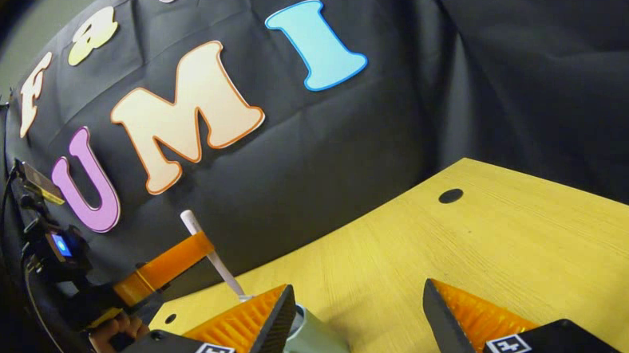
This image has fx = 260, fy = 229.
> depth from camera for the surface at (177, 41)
Close to 53.8 centimetres.
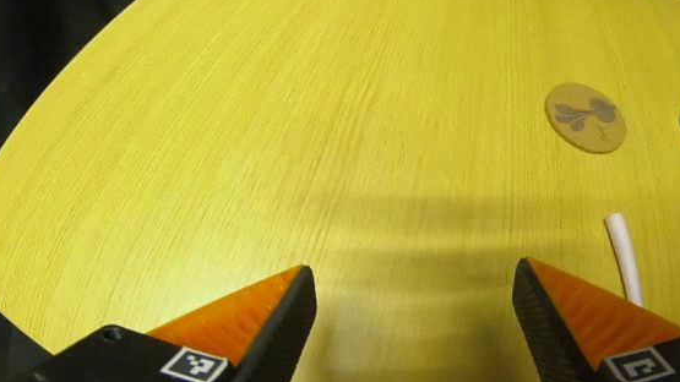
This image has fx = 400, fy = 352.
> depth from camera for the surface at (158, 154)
Close to 27.3 centimetres.
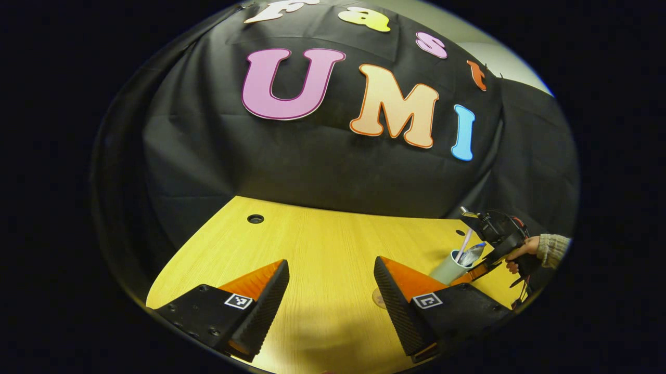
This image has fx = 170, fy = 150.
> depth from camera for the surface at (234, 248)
Close to 32.0 centimetres.
